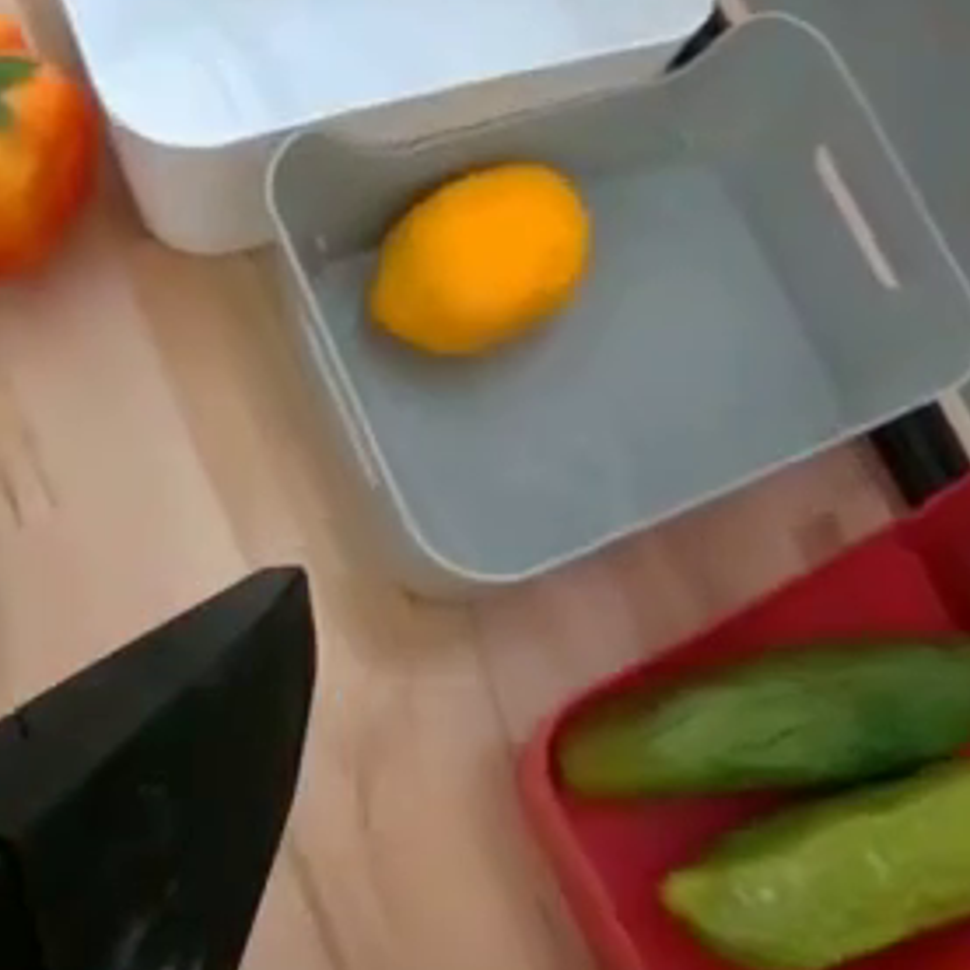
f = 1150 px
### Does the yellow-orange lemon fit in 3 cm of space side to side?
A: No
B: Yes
A

